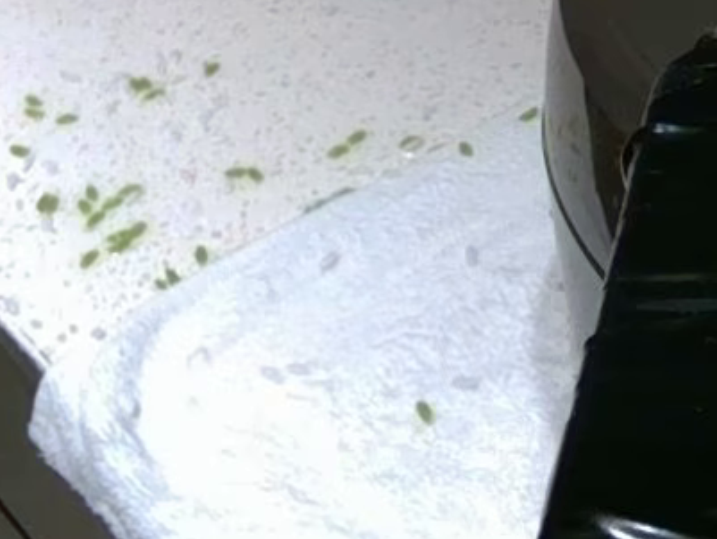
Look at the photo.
[request] ok so the towel near <326, 409> and the surface at <333, 77>, which one is further away from the camera in this shot
Answer in a sentence.
[reply] The surface at <333, 77> is further away.
[request] Please report the distance between the lens and the surface at <338, 165>. Roughly is fine. Tell me briefly.
[reply] Estimated at 0.46 m.
[request] I want to know how far the surface at <669, 2> is from the camera. Roughly is fine. Tell me briefly.
[reply] Maybe 0.18 m.
